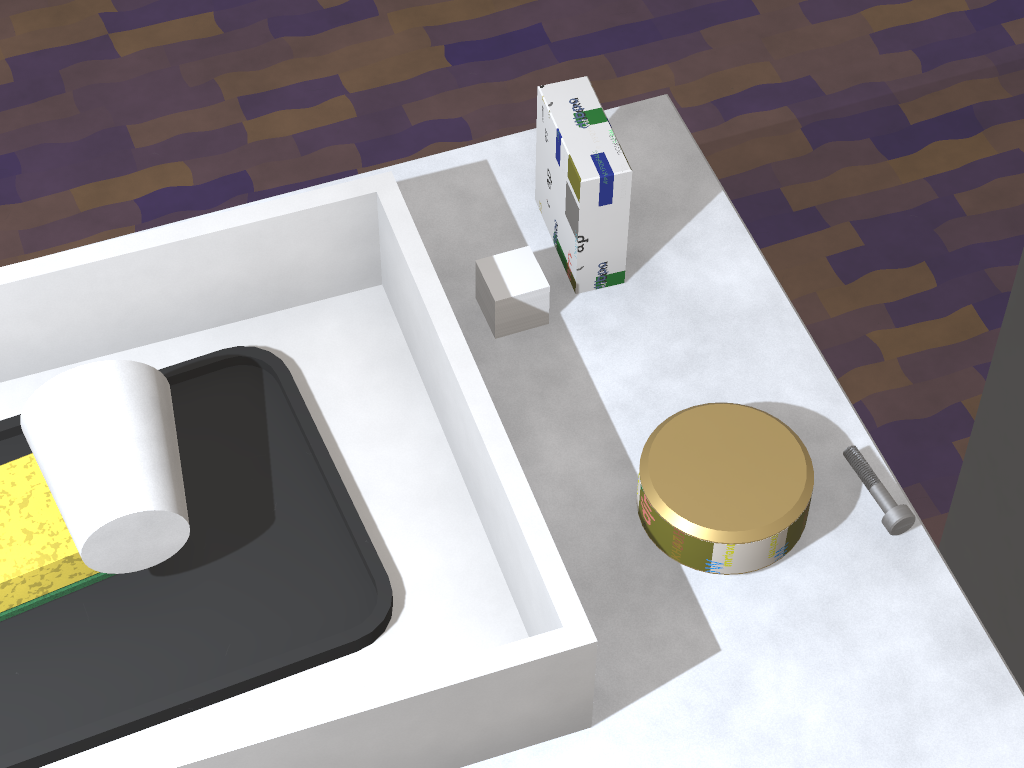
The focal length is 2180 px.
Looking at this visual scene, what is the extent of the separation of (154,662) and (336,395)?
0.588ft

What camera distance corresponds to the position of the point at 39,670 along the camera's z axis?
1017 millimetres

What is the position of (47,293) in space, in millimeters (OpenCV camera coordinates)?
(-232, -45, 1090)

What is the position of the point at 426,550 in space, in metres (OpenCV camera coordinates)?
(-0.042, 0.081, 1.064)

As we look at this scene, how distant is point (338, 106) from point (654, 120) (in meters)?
1.08

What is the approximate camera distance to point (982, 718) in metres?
1.01

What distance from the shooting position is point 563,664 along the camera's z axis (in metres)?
0.95

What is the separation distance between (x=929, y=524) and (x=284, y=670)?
1.06 metres

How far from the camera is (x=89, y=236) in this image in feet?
7.12

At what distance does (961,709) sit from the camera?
1014mm

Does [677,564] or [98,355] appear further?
[98,355]

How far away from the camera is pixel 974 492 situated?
173.8 cm

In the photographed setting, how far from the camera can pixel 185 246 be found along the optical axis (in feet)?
3.60

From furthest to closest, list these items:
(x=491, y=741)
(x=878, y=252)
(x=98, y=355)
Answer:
(x=878, y=252) → (x=98, y=355) → (x=491, y=741)

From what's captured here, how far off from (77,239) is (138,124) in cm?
16.8

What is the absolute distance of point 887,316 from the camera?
2.11m
